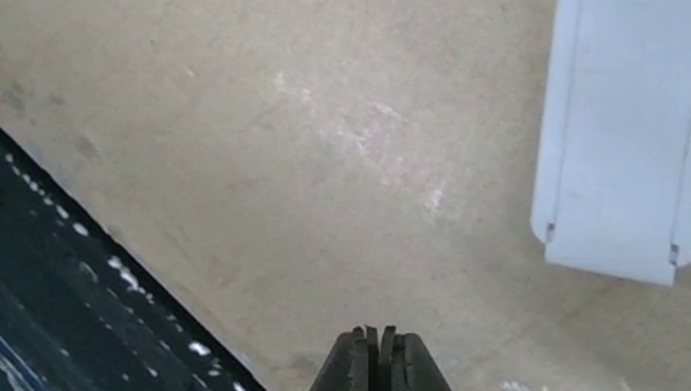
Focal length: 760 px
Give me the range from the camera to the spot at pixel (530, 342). 7.4 in
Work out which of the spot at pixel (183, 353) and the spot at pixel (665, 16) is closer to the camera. the spot at pixel (665, 16)
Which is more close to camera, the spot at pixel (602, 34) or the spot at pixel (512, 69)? the spot at pixel (602, 34)
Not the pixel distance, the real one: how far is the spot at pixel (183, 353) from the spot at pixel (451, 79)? 4.7 in
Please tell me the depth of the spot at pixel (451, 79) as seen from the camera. 7.4 in
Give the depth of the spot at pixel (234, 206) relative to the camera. 8.9 in
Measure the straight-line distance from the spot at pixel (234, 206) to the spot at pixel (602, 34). 4.7 in
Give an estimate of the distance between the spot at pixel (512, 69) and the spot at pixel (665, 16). 1.7 in
